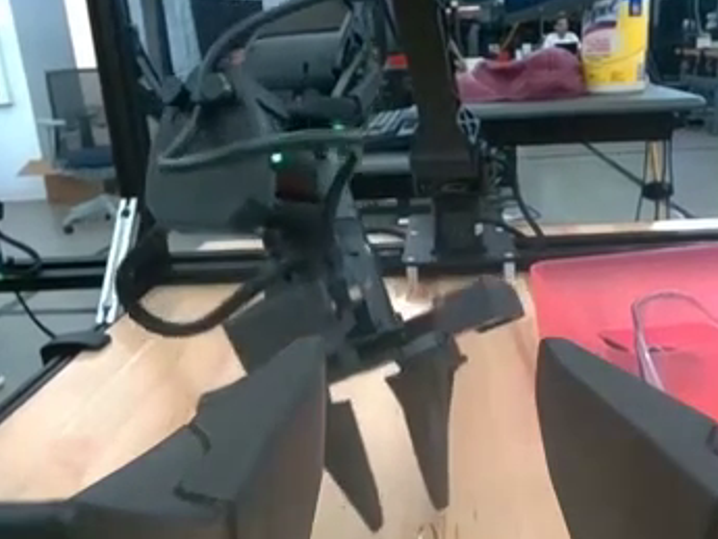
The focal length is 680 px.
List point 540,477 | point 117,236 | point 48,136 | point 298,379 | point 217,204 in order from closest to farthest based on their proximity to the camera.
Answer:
1. point 298,379
2. point 217,204
3. point 540,477
4. point 117,236
5. point 48,136

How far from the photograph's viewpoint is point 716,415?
0.420 metres

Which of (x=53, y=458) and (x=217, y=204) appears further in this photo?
(x=53, y=458)

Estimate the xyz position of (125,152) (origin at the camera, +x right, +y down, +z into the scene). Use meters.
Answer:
(-0.262, -0.132, 0.759)

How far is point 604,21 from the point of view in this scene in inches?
42.38

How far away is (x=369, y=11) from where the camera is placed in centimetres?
39.7

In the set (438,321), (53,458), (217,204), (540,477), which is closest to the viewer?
(217,204)

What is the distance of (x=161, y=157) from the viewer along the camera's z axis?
304 mm

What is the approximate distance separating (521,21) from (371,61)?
1105mm

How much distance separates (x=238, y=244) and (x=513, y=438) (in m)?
0.515

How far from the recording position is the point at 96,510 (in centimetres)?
3.6

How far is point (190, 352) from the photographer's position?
620 mm

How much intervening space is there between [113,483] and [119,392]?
1.737ft

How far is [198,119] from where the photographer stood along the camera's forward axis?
1.006 feet

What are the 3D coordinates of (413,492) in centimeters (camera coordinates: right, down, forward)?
(3.2, 13.2, 40.4)

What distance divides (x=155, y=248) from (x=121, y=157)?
111 millimetres

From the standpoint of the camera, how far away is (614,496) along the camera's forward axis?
8.0cm

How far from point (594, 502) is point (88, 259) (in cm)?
85.0

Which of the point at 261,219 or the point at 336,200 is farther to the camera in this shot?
the point at 336,200

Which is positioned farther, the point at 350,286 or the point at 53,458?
the point at 53,458

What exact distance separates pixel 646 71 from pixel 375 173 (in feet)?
1.622

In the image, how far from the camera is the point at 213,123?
0.306m

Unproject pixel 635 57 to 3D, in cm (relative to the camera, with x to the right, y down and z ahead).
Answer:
(45.8, -35.1, 108.9)
